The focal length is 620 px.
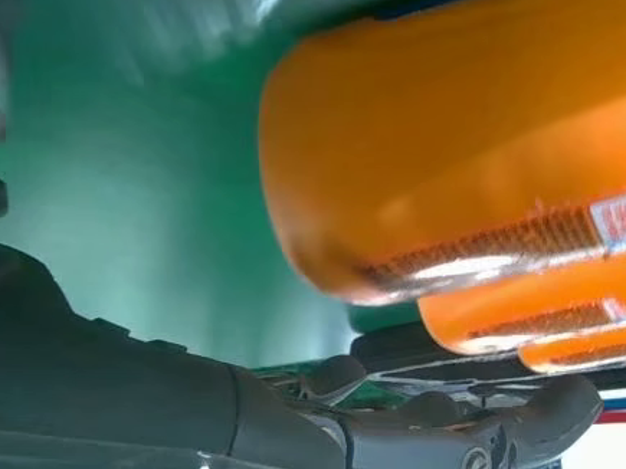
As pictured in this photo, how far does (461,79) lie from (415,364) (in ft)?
1.490

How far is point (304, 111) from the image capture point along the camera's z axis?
162 mm

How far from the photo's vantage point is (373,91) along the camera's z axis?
0.153 meters

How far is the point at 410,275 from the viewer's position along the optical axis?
6.48 inches

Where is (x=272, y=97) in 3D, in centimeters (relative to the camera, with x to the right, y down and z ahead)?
(-1.0, -3.6, 17.1)

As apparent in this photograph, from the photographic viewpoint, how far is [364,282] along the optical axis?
0.169 meters

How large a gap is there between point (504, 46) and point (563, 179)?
0.033 meters

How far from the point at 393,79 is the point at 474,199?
0.036m

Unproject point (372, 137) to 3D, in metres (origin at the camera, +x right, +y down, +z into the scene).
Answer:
(0.015, -0.024, 0.152)

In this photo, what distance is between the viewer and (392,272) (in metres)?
0.164

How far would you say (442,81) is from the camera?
0.144 meters

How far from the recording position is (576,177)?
0.130 meters

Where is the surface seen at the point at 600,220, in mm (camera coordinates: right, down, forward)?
(68, -3, 138)

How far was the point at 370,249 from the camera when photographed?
0.158 metres

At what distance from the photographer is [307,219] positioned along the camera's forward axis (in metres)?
0.163
